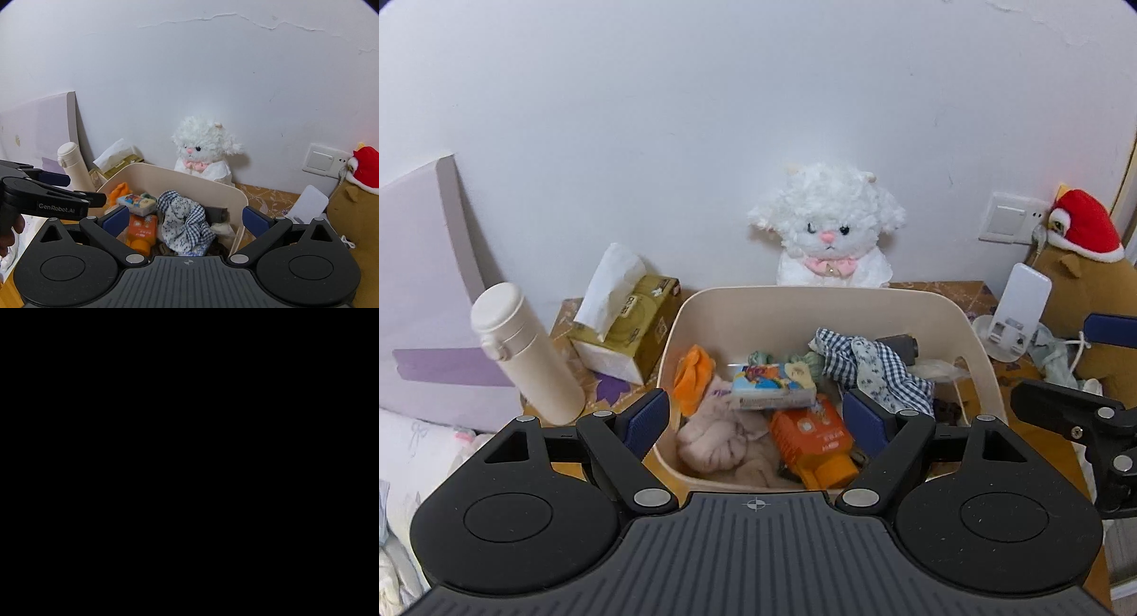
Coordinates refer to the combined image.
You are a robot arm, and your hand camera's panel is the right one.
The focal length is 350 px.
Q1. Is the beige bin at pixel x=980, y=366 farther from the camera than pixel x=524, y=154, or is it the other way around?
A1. pixel x=524, y=154

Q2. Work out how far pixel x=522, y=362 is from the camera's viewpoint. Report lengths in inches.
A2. 11.2 inches

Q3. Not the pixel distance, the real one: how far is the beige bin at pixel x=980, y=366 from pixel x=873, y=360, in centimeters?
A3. 12.2 centimeters

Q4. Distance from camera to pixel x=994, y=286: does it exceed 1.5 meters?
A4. no

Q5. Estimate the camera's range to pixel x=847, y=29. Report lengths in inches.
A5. 11.2 inches

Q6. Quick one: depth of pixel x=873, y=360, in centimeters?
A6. 29.6 centimeters

